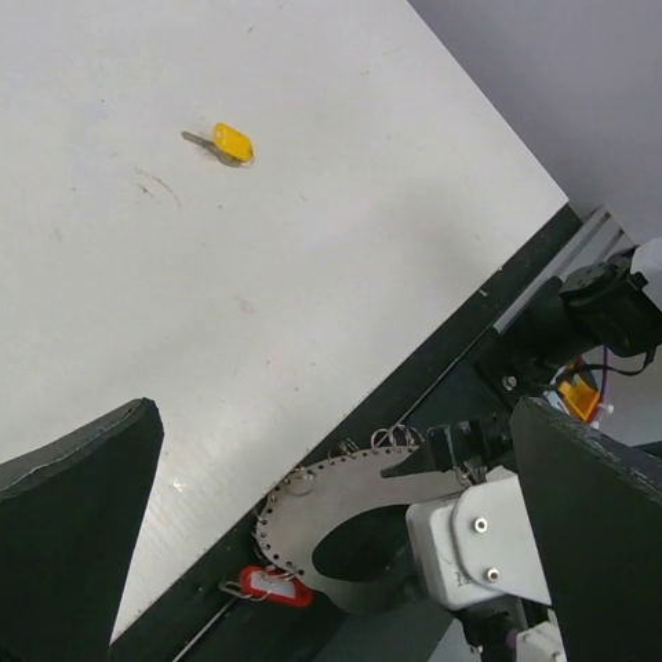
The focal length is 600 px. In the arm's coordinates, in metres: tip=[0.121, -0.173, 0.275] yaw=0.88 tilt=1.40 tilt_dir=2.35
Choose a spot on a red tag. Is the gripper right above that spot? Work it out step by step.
Red tag: at (271, 586)
Spot straight below the gripper: (120, 551)
Offset right in the image ≈ 0.092 m
Offset up in the image ≈ -0.014 m
Image right, in the arm's axes = (cos(yaw), sin(yaw)) = (cos(0.88), sin(0.88)) = (0.637, 0.771)
Image up, in the arm's axes = (-sin(yaw), cos(yaw)) = (-0.771, 0.637)
Move = offset right × image right + offset up × image up = 0.092 × (0.637, 0.771) + (-0.014) × (-0.771, 0.637) = (0.069, 0.062) m
New position = tip + move = (0.121, -0.173) + (0.069, 0.062) = (0.190, -0.111) m
Length of the move = √(0.069² + 0.062²) = 0.093 m
Lined up (within 0.02 m)? 0.093 ≥ 0.02, so no
